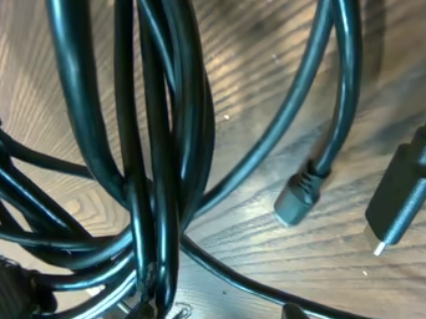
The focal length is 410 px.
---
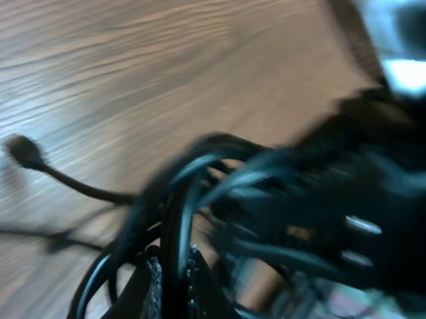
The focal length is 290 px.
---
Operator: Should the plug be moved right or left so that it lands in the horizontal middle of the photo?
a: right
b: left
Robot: a
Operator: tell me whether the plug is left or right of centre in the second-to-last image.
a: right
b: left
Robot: a
